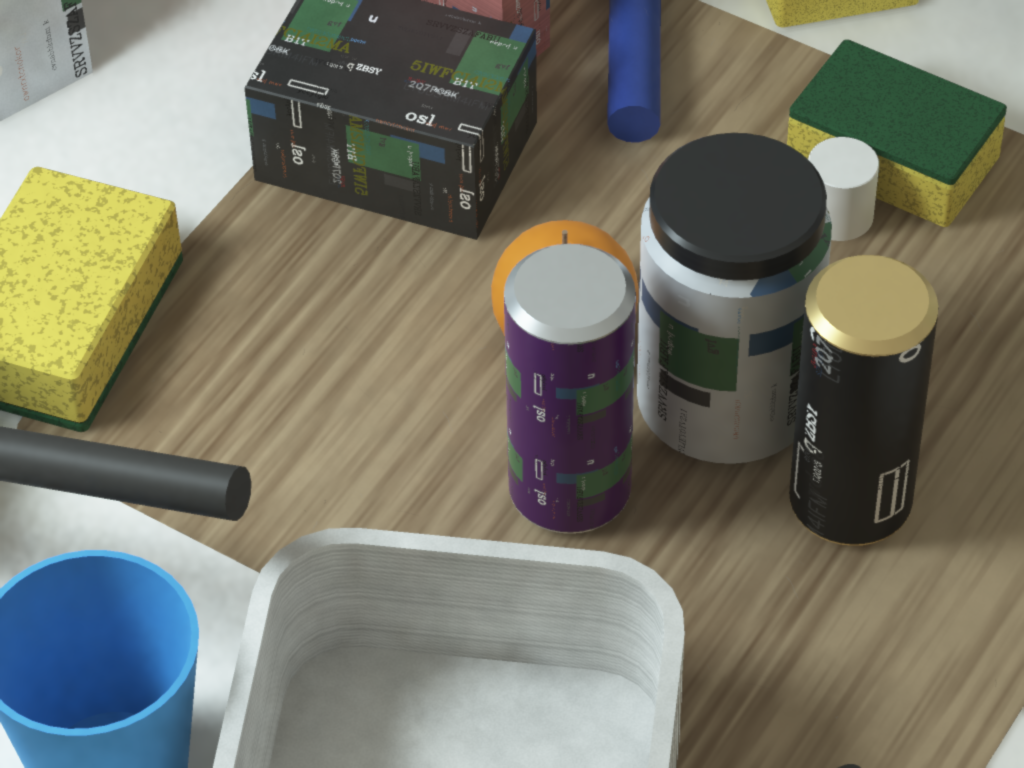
| the box at 394,108 range from camera (m) | 1.46 |
| the sponge at 77,291 depth value (m) | 1.42 |
| estimated 3D distance, the surface at 912,467 to the can at 861,398 (m) | 0.07 |
| depth to the surface at 38,650 (m) | 1.29 |
